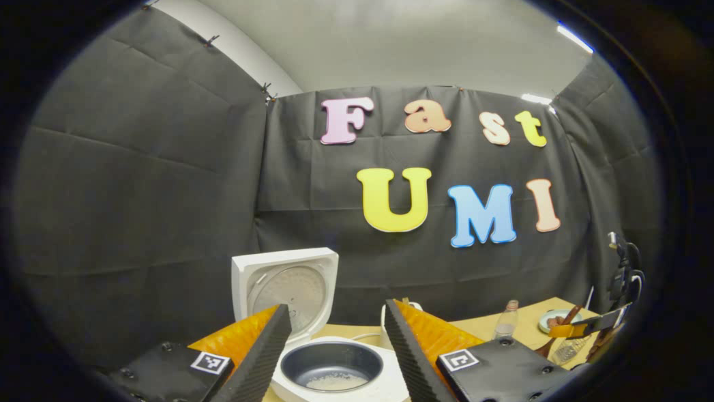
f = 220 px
Report the depth value at the spot at x=152, y=173.
18.6 inches
How far is the spot at x=294, y=153 from me, looking through this camera?
44.0 inches
camera to the spot at x=359, y=47 longer than camera to the spot at x=296, y=92?
No
Find the depth of the spot at x=353, y=226.
38.4 inches
Let me check the distance from the spot at x=296, y=92 to the spot at x=491, y=229.
118.3 inches
Which sits in front relative to the camera, the spot at x=491, y=229 or the spot at x=251, y=87?
The spot at x=491, y=229
